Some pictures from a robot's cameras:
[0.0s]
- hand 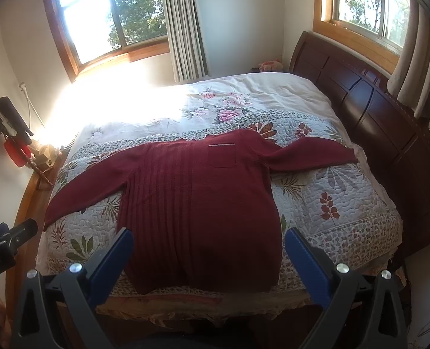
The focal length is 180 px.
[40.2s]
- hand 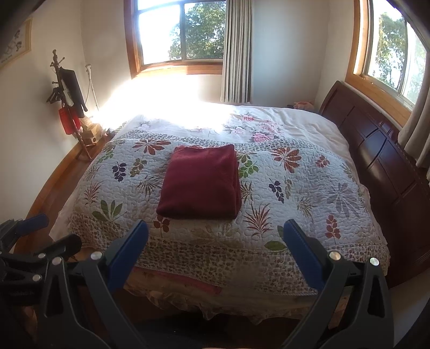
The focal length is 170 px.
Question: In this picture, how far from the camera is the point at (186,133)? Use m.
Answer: 1.169 m.

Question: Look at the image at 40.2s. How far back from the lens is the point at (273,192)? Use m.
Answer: 0.535 m.

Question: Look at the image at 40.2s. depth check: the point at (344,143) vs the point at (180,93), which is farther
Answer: The point at (180,93).

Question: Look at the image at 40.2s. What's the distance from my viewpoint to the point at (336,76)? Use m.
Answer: 1.229 m.

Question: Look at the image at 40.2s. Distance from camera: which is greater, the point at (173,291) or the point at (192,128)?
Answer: The point at (192,128).

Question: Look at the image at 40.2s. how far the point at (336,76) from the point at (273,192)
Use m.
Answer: 1.792 m.

